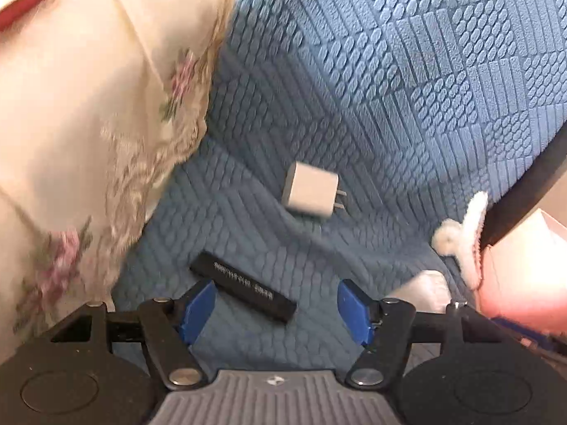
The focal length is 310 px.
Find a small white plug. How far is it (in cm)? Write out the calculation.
Position in the image: (310, 191)
Edges: (285, 183), (336, 195)
Size in the image = sqrt((336 - 285)^2 + (195 - 183)^2) = 52 px
Physical size: about 4.6 cm
Distance = focal length * physical size / size in the image = 310 * 4.6 / 52 = 27.4 cm
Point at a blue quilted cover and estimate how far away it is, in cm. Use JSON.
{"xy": [422, 78], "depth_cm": 20.2}
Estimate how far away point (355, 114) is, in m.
0.23
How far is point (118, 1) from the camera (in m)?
0.14
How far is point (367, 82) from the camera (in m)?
0.21
